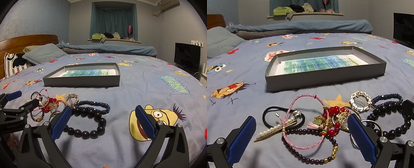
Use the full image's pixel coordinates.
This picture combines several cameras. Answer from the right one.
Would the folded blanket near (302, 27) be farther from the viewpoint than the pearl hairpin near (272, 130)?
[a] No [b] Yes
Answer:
[b]
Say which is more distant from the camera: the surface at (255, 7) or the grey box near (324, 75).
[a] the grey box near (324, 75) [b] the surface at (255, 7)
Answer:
[b]
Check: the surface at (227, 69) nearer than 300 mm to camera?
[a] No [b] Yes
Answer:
[a]
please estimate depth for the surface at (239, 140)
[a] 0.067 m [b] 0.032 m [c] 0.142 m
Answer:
[a]
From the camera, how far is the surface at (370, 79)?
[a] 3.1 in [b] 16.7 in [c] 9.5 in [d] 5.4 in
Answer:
[c]
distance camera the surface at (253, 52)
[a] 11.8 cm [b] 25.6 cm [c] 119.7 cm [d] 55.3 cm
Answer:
[d]
